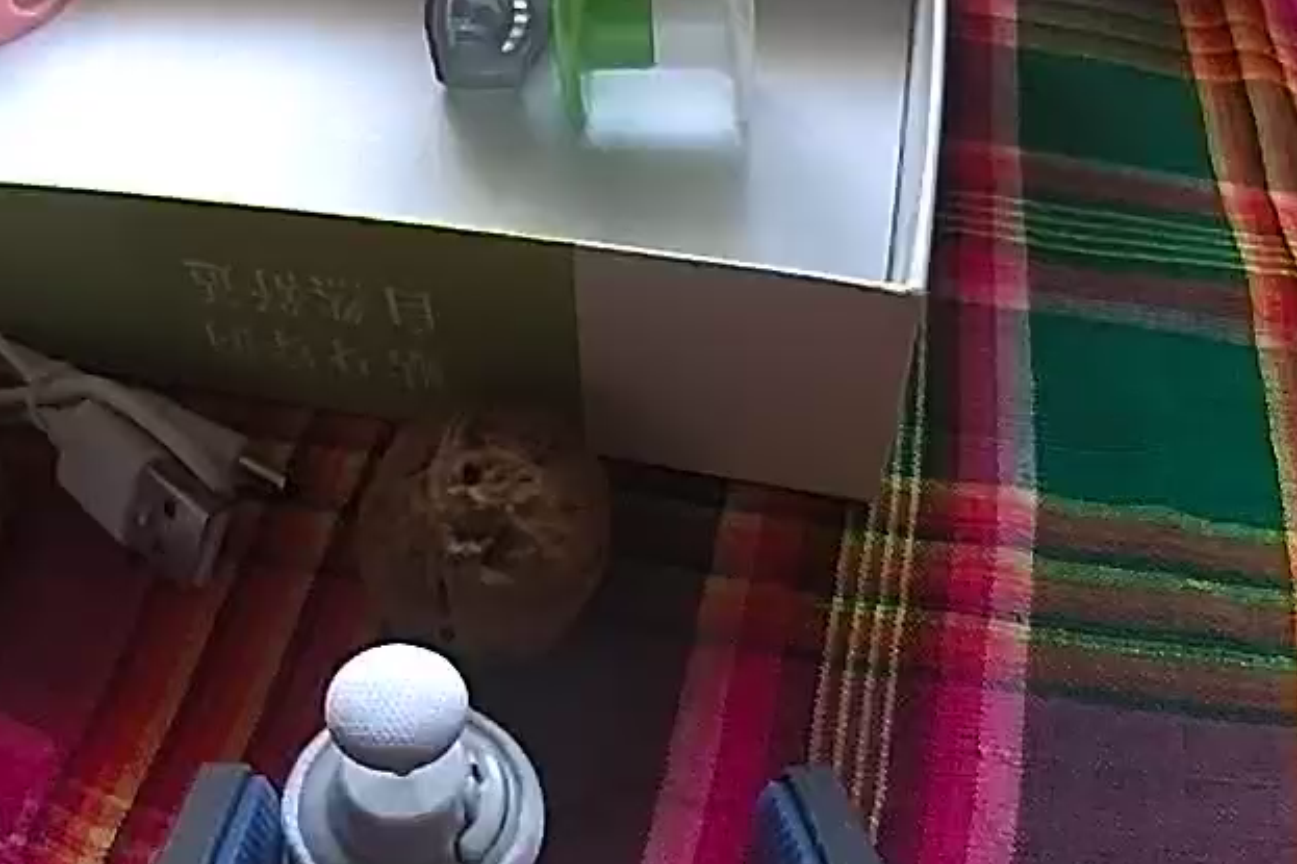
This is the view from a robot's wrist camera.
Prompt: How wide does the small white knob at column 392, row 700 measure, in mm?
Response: approx. 12 millimeters

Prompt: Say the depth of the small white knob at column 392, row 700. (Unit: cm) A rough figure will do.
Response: approx. 11 centimeters

